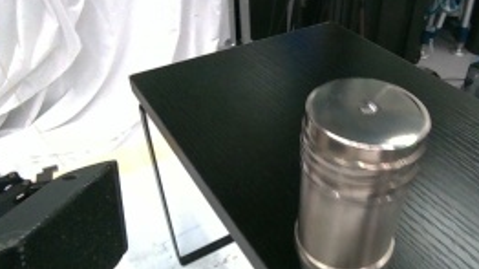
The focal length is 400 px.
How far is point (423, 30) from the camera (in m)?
2.082
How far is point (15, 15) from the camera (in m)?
1.404
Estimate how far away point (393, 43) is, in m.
1.981
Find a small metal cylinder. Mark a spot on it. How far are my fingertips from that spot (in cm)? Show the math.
Where the fingertips would meet: pixel (309, 174), depth ≈ 11.2 cm
Small metal cylinder: pixel (368, 121), depth ≈ 12.4 cm
Ahead = object depth - fingertip depth = 12.4 - 11.2 = 1.2 cm
Right of the fingertips ≈ 2.0 cm
Down from the fingertips ≈ -1.6 cm
Total distance = sqrt(ahead^2 + right^2 + down^2) = sqrt(1.2^2 + 2.0^2 + (-1.6)^2) = 2.8 cm
